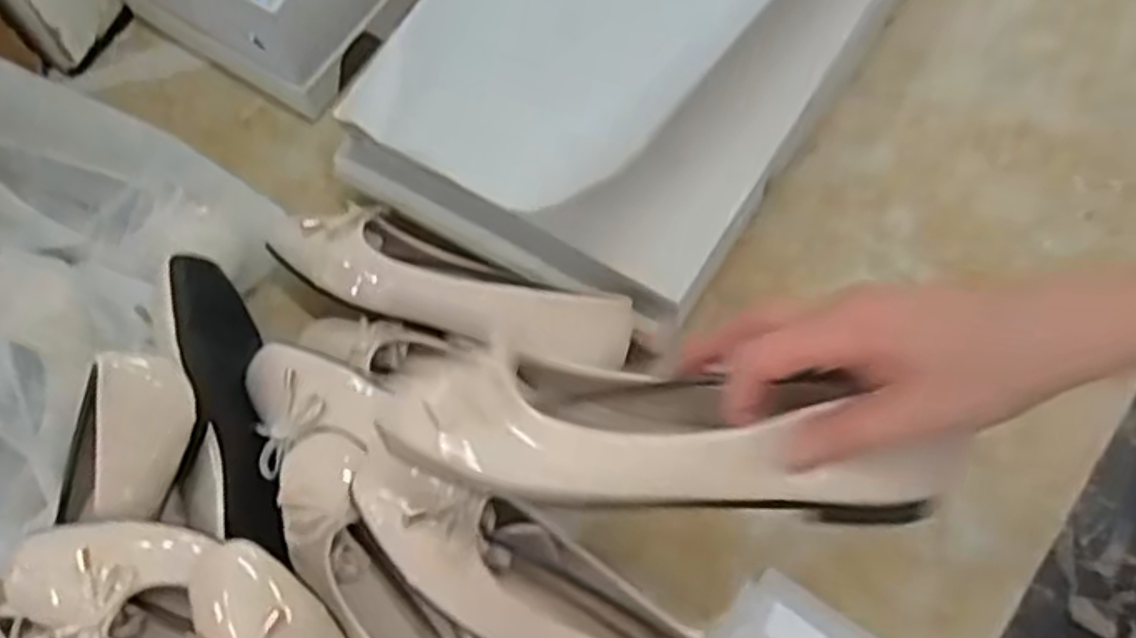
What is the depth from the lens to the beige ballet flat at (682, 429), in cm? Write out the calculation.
Edge pixels: (376, 414), (955, 466)
Actual size parallel to the image plane ≈ 25.8 cm
Apparent size = sqrt((955 - 376)^2 + (466 - 414)^2) = 581 px
Focal length ≈ 970 px
Distance from the camera = focal length * actual size / apparent size = 970 * 25.8 / 581 = 43.1 cm
